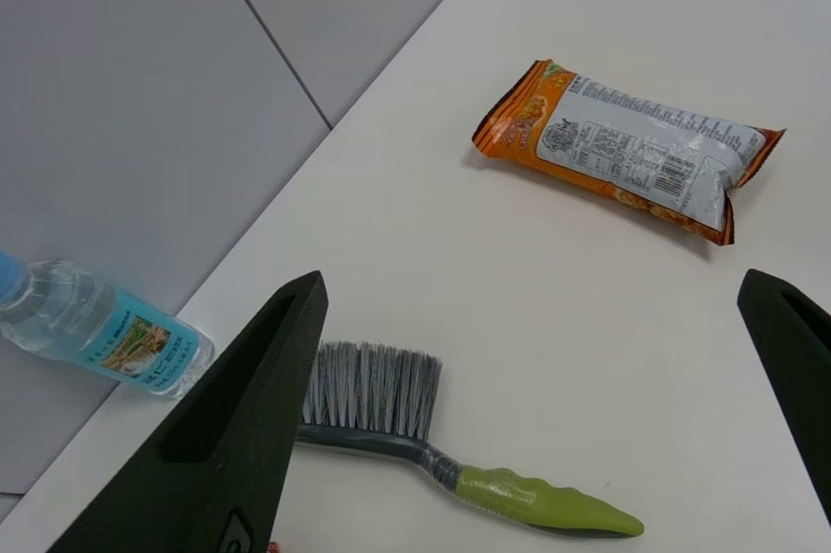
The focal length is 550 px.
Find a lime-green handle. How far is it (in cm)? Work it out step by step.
Location: (519, 497)
Edges: (460, 479), (641, 532)
Size in pixels = sqrt((641 - 460)^2 + (532 - 479)^2) = 189 px
Physical size: about 11.3 cm
Depth = focal length * physical size / size in pixels = 550 * 11.3 / 189 = 32.9 cm
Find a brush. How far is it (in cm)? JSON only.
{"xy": [367, 410], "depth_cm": 36.3}
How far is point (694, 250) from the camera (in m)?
0.404
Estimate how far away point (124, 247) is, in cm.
42.2
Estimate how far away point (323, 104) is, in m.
0.520
